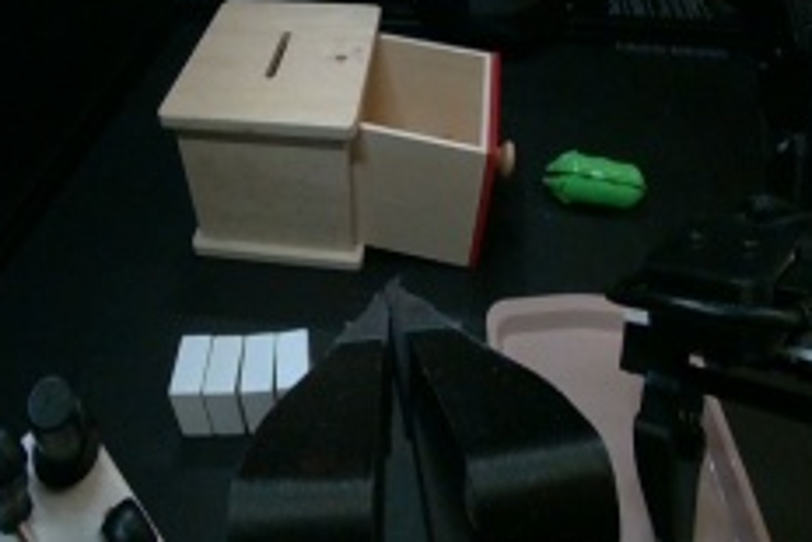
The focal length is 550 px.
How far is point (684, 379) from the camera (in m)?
0.25
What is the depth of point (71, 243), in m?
0.52
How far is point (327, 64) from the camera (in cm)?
46.3
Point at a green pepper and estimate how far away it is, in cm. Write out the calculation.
Location: (572, 176)
Edge pixels: (548, 174), (645, 186)
Apparent size = √((645 − 548)² + (186 − 174)²) = 98 px
True size ≈ 8.9 cm
Distance from the camera = focal length × true size / apparent size = 550 × 8.9 / 98 = 49.9 cm
